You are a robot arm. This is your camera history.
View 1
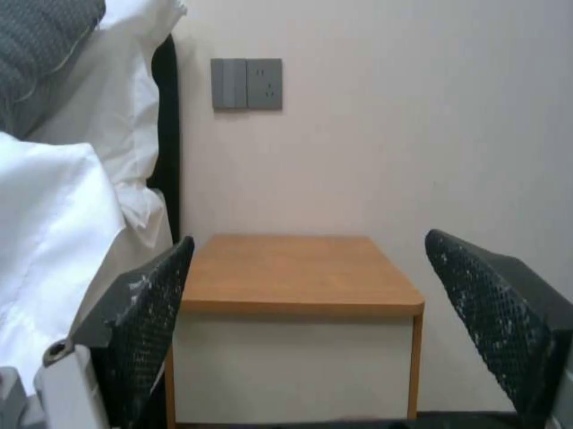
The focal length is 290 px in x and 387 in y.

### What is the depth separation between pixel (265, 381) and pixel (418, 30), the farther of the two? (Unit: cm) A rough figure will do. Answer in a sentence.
Subtracting the depth of pixel (265, 381) from that of pixel (418, 30) gives 21 cm.

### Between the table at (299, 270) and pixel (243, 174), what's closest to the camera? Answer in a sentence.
Out of the table at (299, 270) and pixel (243, 174), closest to the camera is the table at (299, 270).

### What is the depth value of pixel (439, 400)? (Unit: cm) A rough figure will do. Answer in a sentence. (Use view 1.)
Pixel (439, 400) appears at a camera distance of 80 cm.

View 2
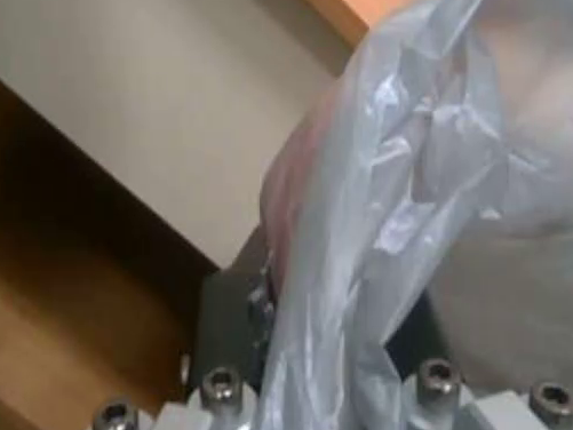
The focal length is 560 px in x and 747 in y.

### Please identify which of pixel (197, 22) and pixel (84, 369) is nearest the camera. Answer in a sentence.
Of pixel (84, 369) and pixel (197, 22), the one nearer the lens is pixel (197, 22).

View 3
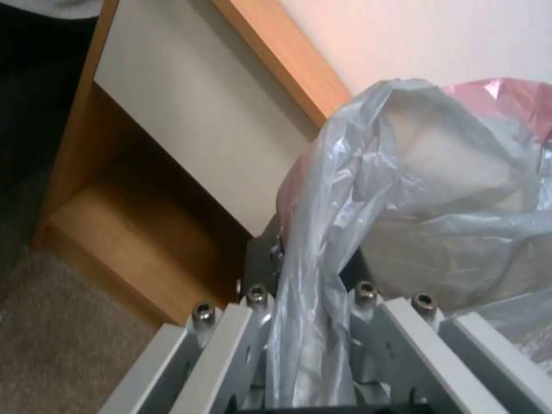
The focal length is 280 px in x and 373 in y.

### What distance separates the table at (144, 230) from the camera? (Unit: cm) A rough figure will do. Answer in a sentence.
In camera coordinates, the table at (144, 230) has a depth of 53 cm.

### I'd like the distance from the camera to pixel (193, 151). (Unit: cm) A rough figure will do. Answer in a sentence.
The estimated depth of pixel (193, 151) from the camera is 35 cm.

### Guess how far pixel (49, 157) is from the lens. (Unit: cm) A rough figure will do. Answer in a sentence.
In camera coordinates, pixel (49, 157) has a depth of 51 cm.

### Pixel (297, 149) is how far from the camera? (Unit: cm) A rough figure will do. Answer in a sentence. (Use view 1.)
Pixel (297, 149) has a depth from the camera of 72 cm.

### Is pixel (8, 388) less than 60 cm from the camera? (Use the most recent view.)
yes

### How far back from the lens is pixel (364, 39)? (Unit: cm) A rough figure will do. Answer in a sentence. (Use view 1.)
From where the picture was taken, pixel (364, 39) is about 66 cm away.

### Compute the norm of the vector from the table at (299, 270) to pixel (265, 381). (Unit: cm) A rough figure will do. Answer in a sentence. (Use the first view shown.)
The distance separating the table at (299, 270) and pixel (265, 381) is roughly 15 cm.

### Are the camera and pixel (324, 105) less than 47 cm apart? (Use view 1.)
no

